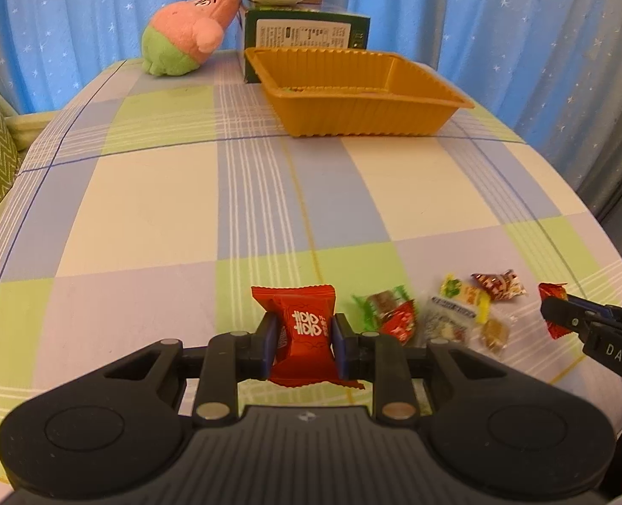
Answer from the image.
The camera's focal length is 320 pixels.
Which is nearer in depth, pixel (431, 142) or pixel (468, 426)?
Pixel (468, 426)
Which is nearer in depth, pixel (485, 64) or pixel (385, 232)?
Pixel (385, 232)
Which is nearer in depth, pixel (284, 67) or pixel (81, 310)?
Pixel (81, 310)
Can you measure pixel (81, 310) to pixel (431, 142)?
Approximately 44.8cm
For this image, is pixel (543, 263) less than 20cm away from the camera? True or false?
False
